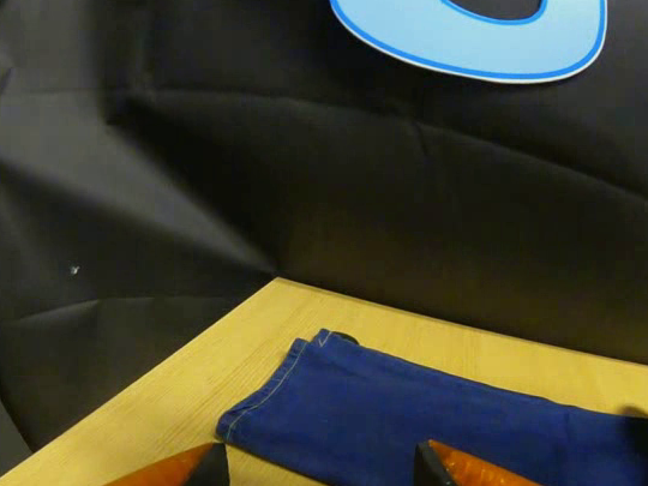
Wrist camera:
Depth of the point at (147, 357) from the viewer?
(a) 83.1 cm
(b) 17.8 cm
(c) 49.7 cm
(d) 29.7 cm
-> (c)
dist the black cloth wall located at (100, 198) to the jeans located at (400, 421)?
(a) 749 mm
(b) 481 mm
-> (b)
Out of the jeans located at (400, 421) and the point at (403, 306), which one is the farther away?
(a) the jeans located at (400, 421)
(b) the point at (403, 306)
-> (b)
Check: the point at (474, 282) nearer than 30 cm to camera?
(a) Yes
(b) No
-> (b)
